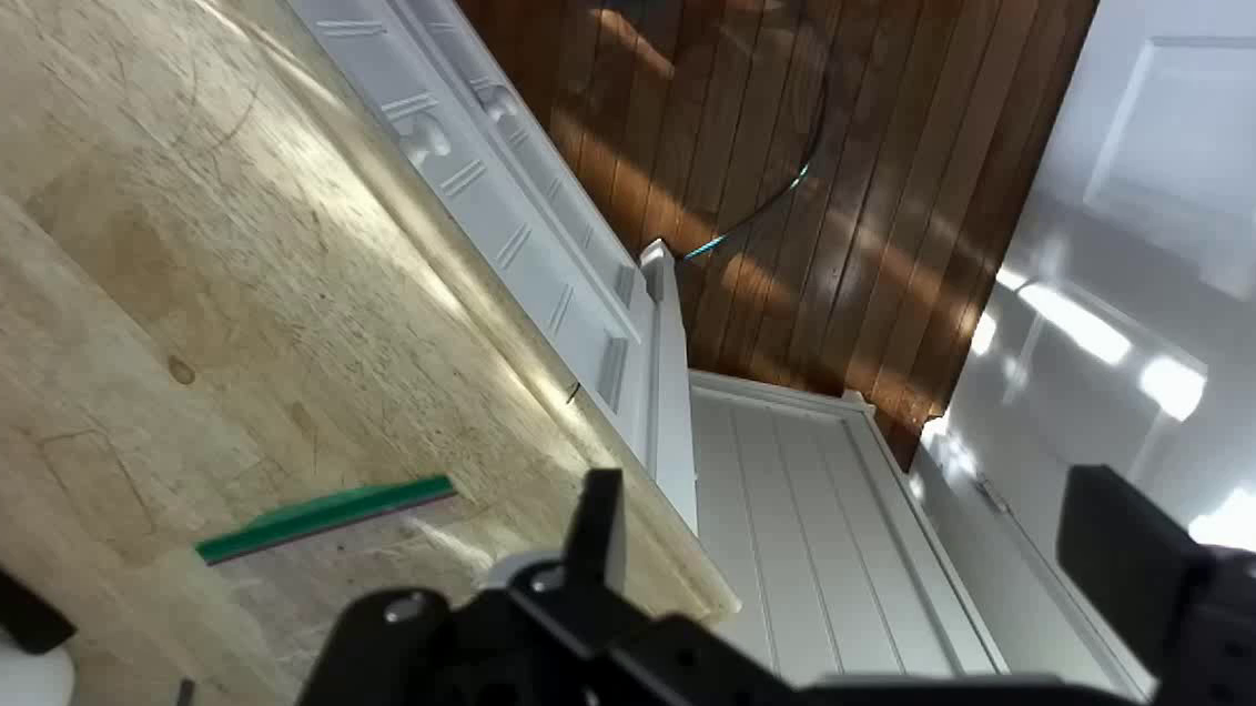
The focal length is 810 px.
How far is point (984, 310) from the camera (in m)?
1.48
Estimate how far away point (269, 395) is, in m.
0.46
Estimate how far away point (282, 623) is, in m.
0.53
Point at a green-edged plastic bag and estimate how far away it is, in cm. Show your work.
Position in the image: (327, 518)
Edge pixels: (195, 550), (449, 478)
Span in pixels = √((449 - 195)² + (550 - 478)²) = 264 px
Real span ≈ 16.9 cm
Depth = focal length × real span / span in pixels = 810 × 16.9 / 264 = 51.9 cm
